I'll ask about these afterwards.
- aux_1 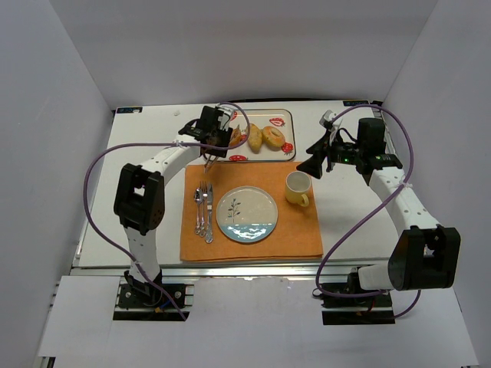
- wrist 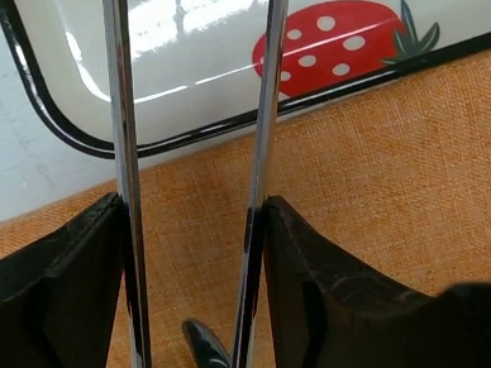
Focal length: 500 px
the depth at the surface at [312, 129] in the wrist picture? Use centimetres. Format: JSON {"answer_cm": 22.0}
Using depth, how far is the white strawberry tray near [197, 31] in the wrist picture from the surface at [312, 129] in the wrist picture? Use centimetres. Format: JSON {"answer_cm": 6.8}
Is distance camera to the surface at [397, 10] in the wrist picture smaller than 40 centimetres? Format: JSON {"answer": true}
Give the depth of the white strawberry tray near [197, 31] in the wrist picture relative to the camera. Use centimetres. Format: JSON {"answer_cm": 22.0}
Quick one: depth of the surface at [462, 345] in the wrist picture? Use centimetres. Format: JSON {"answer_cm": 3.8}
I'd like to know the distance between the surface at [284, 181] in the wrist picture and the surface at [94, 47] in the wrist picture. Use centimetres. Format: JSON {"answer_cm": 10.6}
